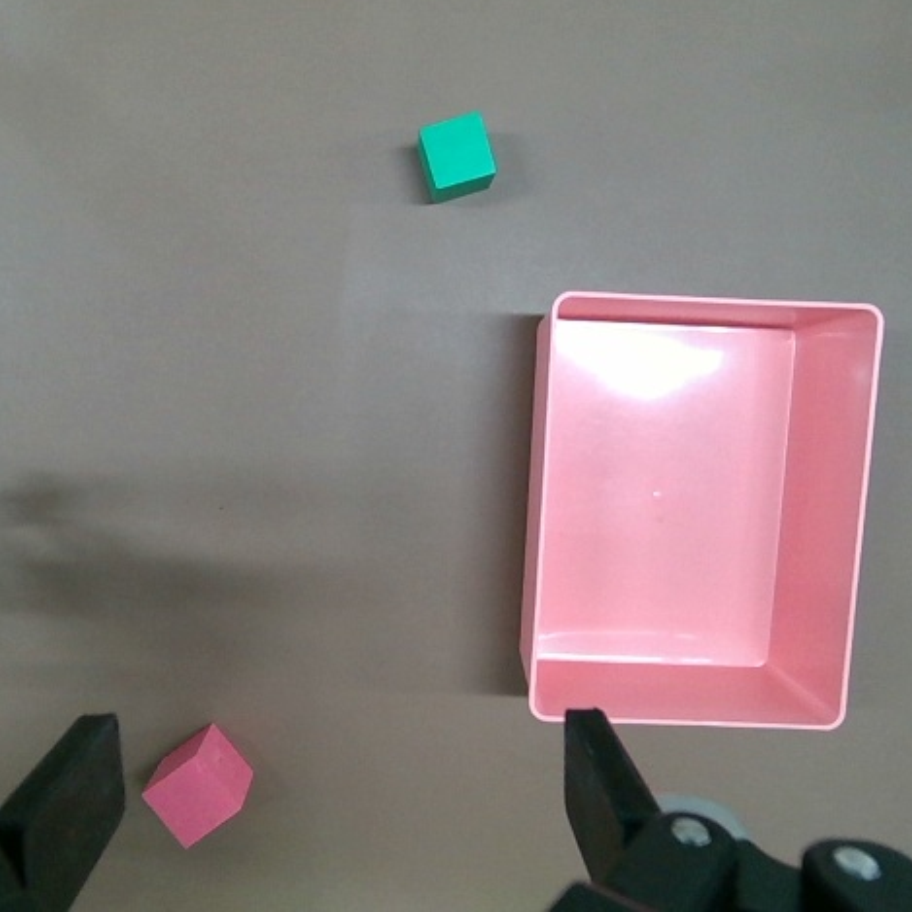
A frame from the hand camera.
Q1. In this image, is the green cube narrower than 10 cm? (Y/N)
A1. Y

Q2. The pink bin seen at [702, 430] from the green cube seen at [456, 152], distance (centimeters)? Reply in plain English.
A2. The distance from the pink bin seen at [702, 430] to the green cube seen at [456, 152] is 31.2 cm.

